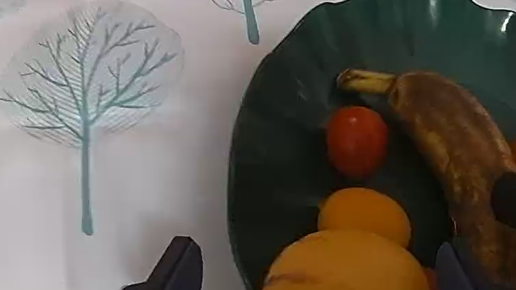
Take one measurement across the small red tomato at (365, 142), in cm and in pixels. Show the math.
Physical span ≈ 2.5 cm
Opposite edges: (327, 142), (386, 142)
Span in the image = 386 − 327 = 59 px
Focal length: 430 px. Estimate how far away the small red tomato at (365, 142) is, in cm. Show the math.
Distance = focal length × physical span ÷ span in the image = 430 × 2.5 ÷ 59 = 18.2 cm
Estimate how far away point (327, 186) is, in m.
0.181
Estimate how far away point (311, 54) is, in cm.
19.6
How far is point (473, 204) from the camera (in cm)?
16.3
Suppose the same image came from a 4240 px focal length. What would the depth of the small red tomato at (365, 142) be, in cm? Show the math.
Distance = focal length × physical span ÷ span in the image = 4240 × 2.5 ÷ 59 = 179.7 cm
